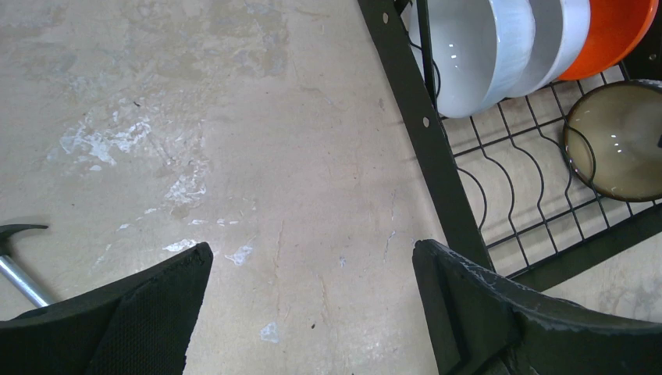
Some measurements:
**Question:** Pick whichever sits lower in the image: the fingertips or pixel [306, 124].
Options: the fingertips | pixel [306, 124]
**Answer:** the fingertips

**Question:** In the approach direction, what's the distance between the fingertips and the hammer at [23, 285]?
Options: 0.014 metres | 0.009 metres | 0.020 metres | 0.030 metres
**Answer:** 0.030 metres

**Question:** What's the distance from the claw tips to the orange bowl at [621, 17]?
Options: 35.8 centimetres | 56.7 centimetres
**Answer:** 35.8 centimetres

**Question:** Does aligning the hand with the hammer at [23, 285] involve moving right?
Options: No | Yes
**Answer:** No

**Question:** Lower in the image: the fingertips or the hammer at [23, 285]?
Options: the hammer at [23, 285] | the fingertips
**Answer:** the hammer at [23, 285]

